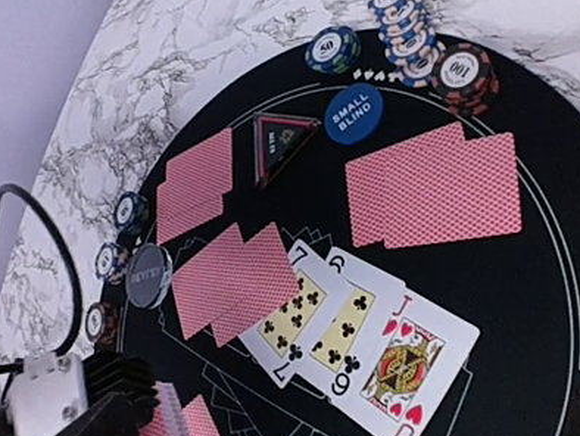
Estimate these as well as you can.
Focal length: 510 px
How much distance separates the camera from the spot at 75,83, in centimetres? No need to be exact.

74 cm.

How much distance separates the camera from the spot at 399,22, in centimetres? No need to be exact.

35 cm.

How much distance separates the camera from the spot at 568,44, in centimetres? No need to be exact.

27 cm.

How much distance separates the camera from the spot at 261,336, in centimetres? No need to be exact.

36 cm.

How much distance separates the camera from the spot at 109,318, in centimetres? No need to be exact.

46 cm.

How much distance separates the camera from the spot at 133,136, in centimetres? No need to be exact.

56 cm.

